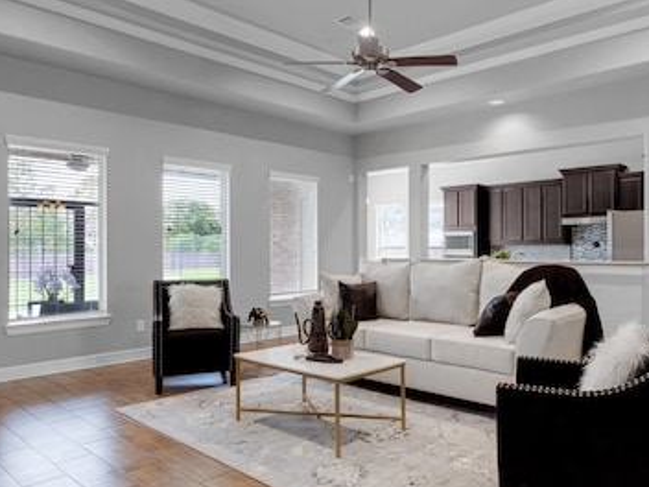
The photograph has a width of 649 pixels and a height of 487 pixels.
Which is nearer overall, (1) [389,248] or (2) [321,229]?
(2) [321,229]

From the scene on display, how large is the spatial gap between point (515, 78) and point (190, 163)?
12.1ft

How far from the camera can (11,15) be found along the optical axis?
14.9ft

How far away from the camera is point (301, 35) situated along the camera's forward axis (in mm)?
5538

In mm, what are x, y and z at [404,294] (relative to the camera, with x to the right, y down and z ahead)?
(751, 464, 5050)

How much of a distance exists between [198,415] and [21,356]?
2188 millimetres

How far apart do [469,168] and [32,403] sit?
7645mm

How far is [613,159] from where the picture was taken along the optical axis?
792 cm

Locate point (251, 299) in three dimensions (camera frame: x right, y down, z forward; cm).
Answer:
(-87, 68, 682)

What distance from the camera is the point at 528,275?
4.13m

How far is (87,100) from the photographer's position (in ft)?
18.2

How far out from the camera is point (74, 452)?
3327 mm

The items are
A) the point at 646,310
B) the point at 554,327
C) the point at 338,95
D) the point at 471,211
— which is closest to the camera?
the point at 554,327

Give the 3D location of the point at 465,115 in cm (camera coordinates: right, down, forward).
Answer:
(177, -160, 673)

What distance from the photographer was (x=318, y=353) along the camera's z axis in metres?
3.65

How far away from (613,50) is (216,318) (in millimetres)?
4445

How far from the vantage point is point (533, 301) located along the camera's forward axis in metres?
3.72

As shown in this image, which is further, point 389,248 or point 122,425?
point 389,248

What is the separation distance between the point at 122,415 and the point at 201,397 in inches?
24.3

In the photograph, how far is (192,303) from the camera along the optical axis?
16.2 feet

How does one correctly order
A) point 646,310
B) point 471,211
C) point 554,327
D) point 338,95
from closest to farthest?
point 554,327 < point 646,310 < point 338,95 < point 471,211

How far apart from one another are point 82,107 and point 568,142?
198 inches

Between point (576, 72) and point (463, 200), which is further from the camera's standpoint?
point (463, 200)
